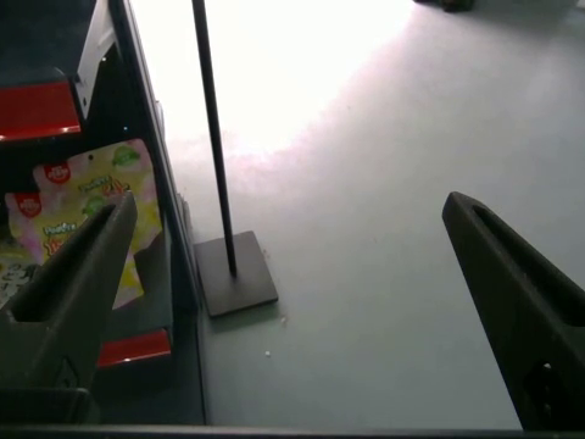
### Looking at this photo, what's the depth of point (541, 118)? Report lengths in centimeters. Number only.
213.1

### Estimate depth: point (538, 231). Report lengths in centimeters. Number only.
168.5

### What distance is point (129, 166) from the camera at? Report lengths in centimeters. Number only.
61.9

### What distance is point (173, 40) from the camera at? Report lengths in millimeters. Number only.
2248

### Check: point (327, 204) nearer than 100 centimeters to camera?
No.

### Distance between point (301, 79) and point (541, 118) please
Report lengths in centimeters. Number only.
122.5

